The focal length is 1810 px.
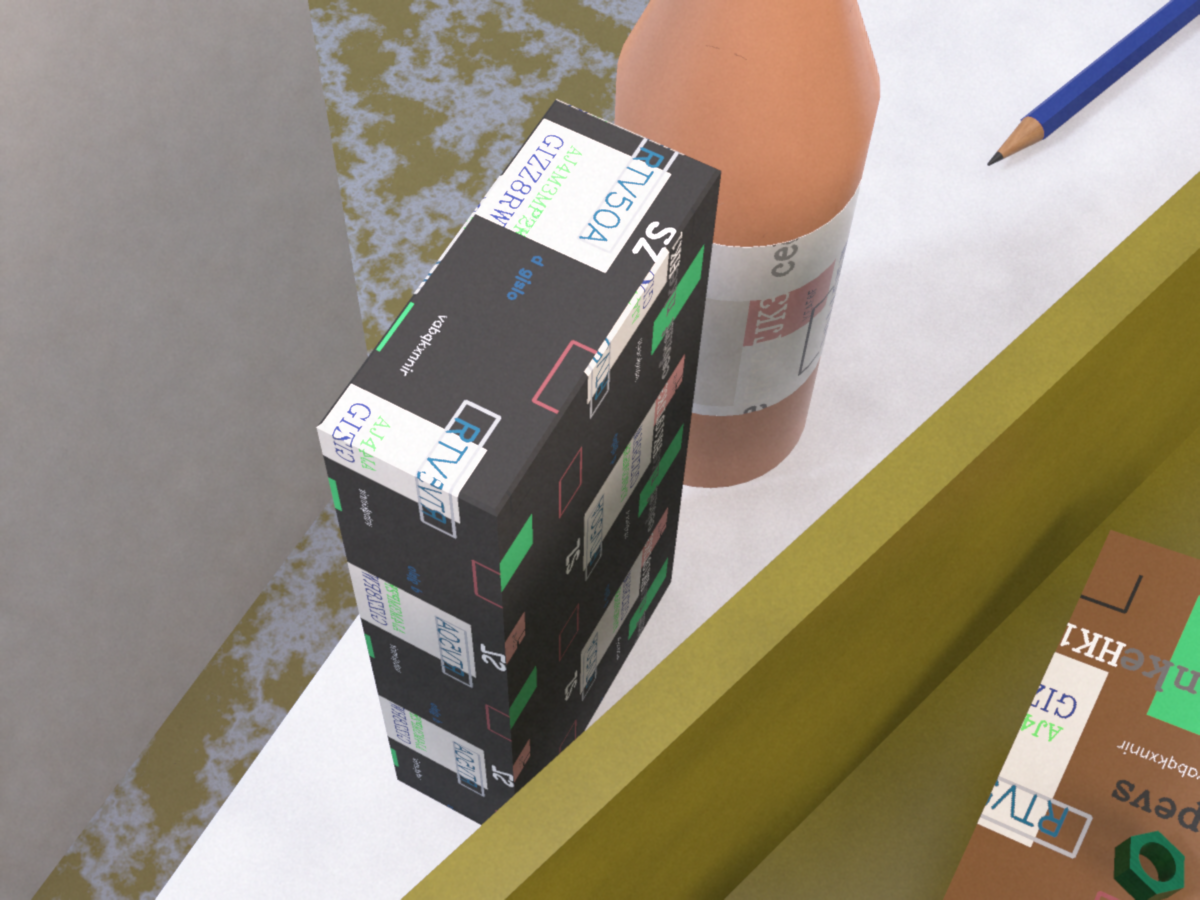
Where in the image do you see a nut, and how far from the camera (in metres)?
(1158, 857), 0.386 metres

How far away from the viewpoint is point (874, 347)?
539 millimetres

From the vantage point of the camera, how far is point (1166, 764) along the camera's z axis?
0.398m

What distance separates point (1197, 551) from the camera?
1.653ft

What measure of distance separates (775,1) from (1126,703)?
0.572 ft

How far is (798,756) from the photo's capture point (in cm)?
39.4

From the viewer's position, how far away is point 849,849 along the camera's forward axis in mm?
459

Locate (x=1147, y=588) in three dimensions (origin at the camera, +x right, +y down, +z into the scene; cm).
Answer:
(12.6, 3.2, 41.5)

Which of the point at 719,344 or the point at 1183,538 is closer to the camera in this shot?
the point at 719,344

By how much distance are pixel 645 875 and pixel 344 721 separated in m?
0.144

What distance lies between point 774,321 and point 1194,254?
0.119 meters

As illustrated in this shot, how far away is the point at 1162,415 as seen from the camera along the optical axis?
0.458 meters

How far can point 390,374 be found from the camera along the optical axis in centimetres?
31.8

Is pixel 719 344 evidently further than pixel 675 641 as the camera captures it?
No

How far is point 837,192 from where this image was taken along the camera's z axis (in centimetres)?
41.0

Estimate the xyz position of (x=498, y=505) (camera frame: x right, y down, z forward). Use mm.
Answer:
(-17, 9, 306)

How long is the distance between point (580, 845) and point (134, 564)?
2.982 feet
